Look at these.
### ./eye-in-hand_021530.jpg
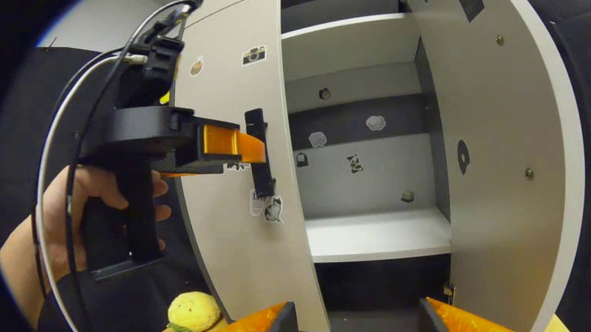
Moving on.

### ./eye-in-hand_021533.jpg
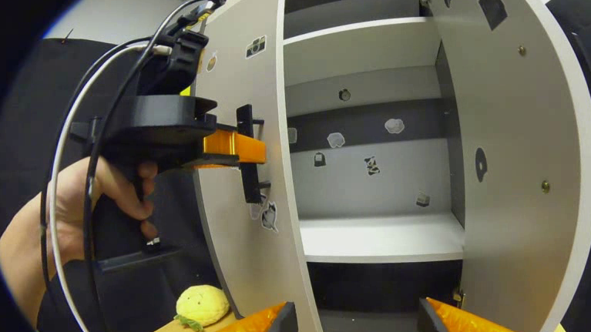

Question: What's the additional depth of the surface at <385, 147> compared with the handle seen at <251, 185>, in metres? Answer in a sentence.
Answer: The depth offset of the surface at <385, 147> relative to the handle seen at <251, 185> is 0.292 m.

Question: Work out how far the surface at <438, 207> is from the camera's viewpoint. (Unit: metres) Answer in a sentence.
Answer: The z-distance from the camera to the surface at <438, 207> is 0.548 m.

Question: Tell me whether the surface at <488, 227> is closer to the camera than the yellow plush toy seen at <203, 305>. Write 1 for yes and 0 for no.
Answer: 1

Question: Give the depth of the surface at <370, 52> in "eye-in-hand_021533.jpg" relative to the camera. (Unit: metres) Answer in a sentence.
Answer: Relative to the camera, the surface at <370, 52> in "eye-in-hand_021533.jpg" sits at a depth of 0.505 m.

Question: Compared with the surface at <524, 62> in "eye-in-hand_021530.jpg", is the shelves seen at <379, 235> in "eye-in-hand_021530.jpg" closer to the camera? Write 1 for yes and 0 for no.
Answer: 0

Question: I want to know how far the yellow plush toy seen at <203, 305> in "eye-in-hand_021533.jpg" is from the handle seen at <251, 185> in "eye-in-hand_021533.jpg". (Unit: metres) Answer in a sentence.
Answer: Between the yellow plush toy seen at <203, 305> in "eye-in-hand_021533.jpg" and the handle seen at <251, 185> in "eye-in-hand_021533.jpg", the distance is 0.569 m.

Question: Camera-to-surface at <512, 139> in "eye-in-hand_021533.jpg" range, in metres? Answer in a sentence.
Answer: The distance from the camera to the surface at <512, 139> in "eye-in-hand_021533.jpg" is 0.131 m.

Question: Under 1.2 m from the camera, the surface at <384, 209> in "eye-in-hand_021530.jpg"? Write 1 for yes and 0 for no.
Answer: 1

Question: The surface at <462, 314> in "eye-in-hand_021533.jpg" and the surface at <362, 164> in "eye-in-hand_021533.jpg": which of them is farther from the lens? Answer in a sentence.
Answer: Between the surface at <462, 314> in "eye-in-hand_021533.jpg" and the surface at <362, 164> in "eye-in-hand_021533.jpg", the greater distance from the camera belongs to the surface at <362, 164> in "eye-in-hand_021533.jpg".

